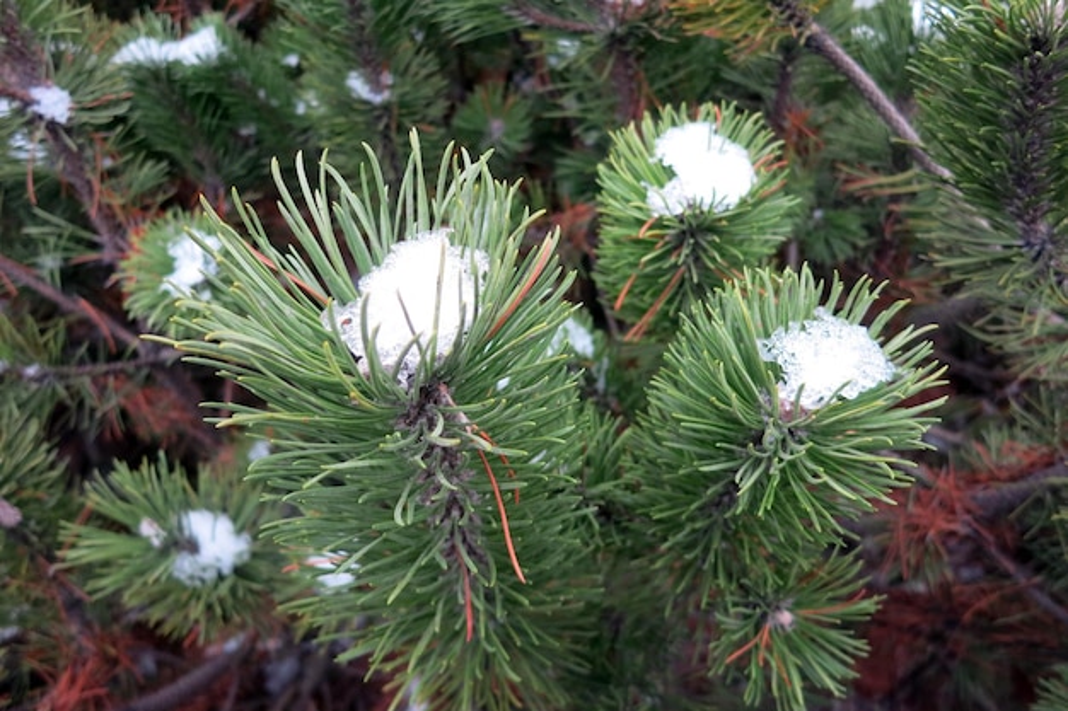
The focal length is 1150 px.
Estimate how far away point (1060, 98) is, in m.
0.317
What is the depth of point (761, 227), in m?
0.348
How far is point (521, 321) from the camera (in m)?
0.262
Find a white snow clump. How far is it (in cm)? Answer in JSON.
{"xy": [412, 302], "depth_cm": 26.0}
